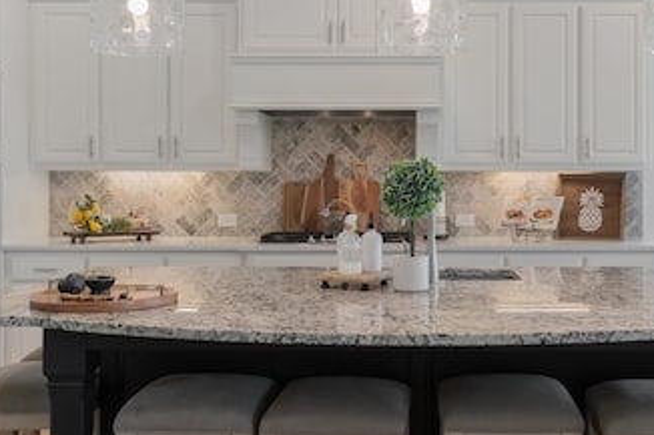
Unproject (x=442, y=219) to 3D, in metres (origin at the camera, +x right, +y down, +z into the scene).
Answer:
(0.70, 0.01, 5.21)

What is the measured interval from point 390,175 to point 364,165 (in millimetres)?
2604

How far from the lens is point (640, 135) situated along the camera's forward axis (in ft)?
15.8

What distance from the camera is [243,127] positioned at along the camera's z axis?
509cm

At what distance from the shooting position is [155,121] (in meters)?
5.14

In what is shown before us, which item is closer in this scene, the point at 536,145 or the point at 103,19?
the point at 103,19

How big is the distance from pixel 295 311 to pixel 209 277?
0.83m

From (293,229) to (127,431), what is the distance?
2.94 m

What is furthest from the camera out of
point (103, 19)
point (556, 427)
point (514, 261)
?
point (514, 261)

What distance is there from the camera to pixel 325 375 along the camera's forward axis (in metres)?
2.82

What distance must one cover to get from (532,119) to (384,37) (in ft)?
7.04

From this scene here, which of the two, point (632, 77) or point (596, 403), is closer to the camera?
point (596, 403)

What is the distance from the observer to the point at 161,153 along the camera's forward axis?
5.16m

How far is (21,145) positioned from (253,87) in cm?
140

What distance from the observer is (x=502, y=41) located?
4.89 metres

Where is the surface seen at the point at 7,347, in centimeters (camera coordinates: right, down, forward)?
(-175, 71, 500)

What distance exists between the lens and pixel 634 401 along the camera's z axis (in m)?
2.37

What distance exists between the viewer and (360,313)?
2.46m

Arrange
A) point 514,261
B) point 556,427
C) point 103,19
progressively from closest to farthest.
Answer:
point 556,427, point 103,19, point 514,261

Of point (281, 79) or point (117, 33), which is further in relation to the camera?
point (281, 79)

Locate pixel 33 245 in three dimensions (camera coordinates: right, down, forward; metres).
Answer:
(-1.61, 0.15, 4.96)

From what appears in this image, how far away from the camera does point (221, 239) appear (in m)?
5.29

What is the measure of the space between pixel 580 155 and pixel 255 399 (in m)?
3.02
